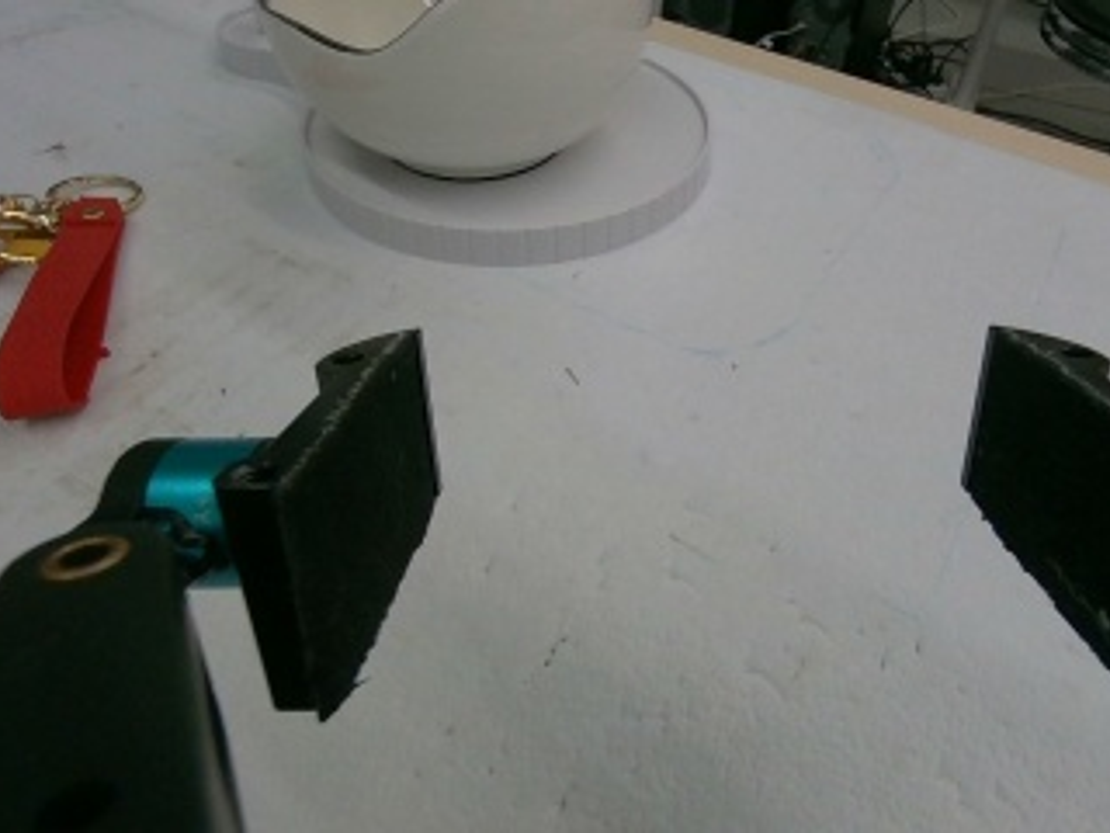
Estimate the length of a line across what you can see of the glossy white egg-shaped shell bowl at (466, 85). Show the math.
Real size ≈ 10.7 cm
Opposite edges: (300, 88), (619, 88)
Apparent size = 619 − 300 = 319 px
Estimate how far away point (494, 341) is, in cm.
24.3
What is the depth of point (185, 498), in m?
0.079
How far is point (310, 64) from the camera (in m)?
0.235
